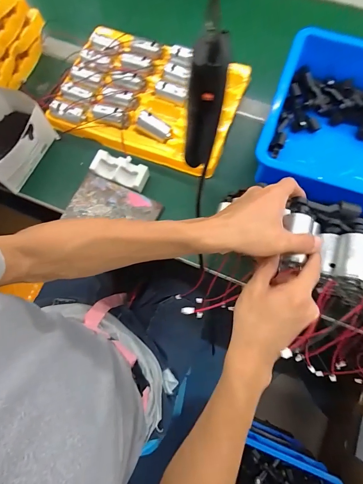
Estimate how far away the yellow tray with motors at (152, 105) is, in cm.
55.0
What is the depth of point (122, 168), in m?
0.499
